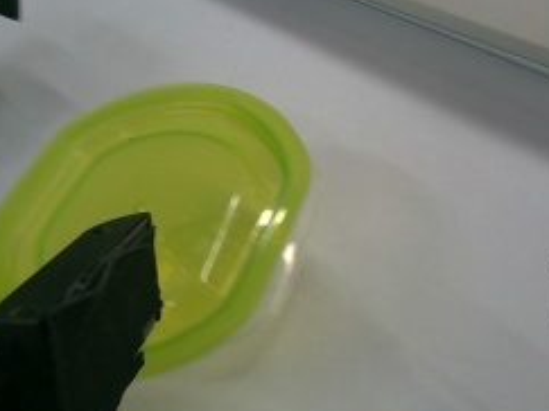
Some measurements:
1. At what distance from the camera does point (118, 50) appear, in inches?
12.6 inches
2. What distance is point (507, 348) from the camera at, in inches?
6.2 inches
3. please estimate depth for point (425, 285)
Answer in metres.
0.178 metres
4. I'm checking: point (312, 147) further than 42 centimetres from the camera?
Nope
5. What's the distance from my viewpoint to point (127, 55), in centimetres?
31.6 centimetres
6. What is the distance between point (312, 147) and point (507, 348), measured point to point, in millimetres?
121 millimetres
